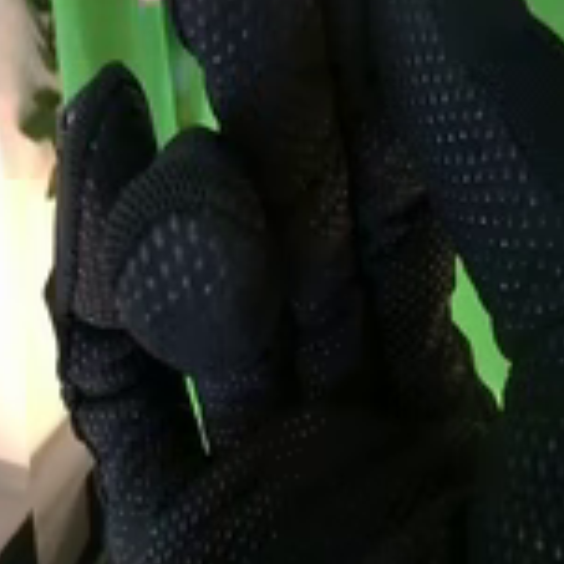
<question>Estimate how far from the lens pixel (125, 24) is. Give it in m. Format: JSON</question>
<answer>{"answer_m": 0.81}</answer>
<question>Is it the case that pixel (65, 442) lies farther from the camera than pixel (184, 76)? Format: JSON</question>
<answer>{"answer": true}</answer>
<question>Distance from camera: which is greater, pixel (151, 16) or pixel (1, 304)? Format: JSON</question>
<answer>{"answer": "pixel (1, 304)"}</answer>
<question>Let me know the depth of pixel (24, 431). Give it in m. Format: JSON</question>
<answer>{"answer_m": 3.20}</answer>
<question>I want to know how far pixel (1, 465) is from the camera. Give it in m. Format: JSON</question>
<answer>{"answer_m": 3.26}</answer>
